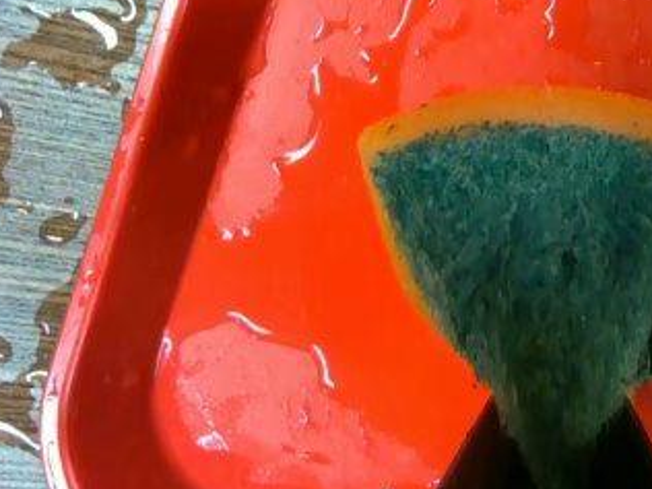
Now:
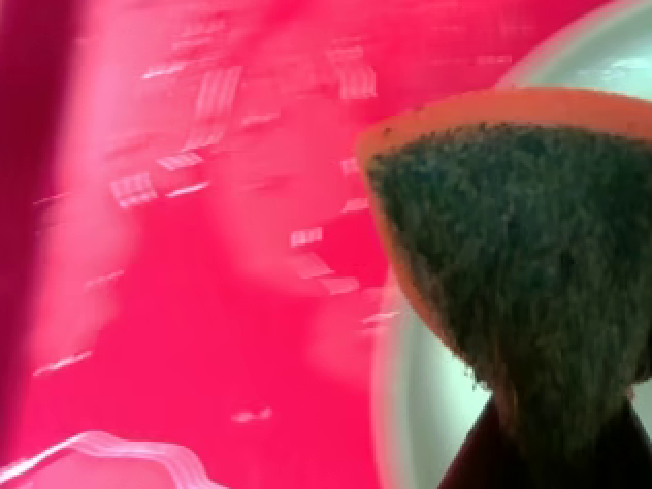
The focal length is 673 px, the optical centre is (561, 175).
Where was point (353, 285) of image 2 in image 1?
hidden
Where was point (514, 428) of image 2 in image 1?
on the gripper
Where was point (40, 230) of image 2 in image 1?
[221, 102]
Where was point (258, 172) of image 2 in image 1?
[435, 81]
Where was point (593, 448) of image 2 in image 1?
on the gripper
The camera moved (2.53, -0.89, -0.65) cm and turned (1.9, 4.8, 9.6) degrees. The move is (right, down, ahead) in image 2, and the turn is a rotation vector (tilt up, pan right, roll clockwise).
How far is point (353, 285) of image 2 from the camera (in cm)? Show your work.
Match in image 1: hidden, so can't triangulate
Estimated depth ≈ 15.3 cm
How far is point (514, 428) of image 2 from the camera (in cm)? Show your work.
Match in image 1: it moves with the camera, so can't triangulate
Estimated depth ≈ 7.5 cm
